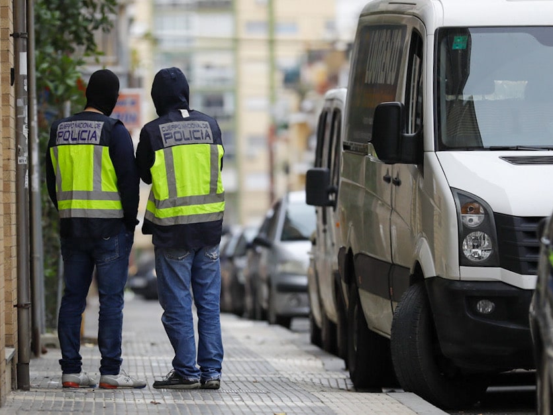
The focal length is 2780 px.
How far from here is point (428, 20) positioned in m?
17.4

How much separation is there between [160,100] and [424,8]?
5.99 feet

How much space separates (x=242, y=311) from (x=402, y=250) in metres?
33.0

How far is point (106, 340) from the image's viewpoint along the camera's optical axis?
1687cm

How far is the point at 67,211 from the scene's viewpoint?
16666 millimetres

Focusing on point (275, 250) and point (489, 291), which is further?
point (275, 250)

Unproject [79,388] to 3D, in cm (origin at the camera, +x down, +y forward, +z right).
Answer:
(110, 1682, -119)

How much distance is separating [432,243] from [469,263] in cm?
63

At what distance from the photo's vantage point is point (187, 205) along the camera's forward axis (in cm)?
1678

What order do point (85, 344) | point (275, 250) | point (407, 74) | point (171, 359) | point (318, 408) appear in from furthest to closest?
point (275, 250) > point (85, 344) > point (171, 359) > point (407, 74) > point (318, 408)

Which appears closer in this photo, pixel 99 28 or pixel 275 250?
pixel 99 28

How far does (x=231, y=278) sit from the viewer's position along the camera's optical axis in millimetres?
51996

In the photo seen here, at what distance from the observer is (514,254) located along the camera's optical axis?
1531 centimetres

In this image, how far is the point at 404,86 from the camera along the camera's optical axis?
17.9m

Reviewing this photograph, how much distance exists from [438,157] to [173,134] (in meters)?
1.62

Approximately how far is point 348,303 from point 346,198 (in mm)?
799

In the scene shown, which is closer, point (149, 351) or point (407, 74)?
point (407, 74)

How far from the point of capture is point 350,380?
21253 millimetres

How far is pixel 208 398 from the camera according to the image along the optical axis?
1600 centimetres

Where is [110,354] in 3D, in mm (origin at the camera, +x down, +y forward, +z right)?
(892, 16901, -1011)

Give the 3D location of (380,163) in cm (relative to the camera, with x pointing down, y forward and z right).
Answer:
(-30, 1869, 70)

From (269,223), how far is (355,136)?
56.2ft

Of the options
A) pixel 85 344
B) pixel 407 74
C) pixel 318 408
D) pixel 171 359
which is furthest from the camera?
pixel 85 344
